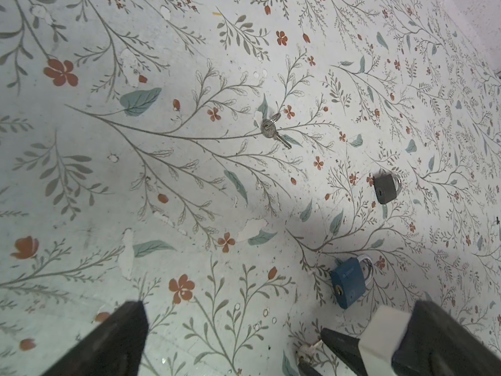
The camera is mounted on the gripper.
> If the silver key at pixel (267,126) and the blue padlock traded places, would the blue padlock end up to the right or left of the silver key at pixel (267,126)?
Left.
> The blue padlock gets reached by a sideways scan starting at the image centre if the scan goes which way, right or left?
Right.
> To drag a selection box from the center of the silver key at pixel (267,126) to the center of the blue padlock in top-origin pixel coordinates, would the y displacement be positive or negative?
Positive.
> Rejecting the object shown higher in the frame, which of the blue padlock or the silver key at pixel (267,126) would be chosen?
The blue padlock.
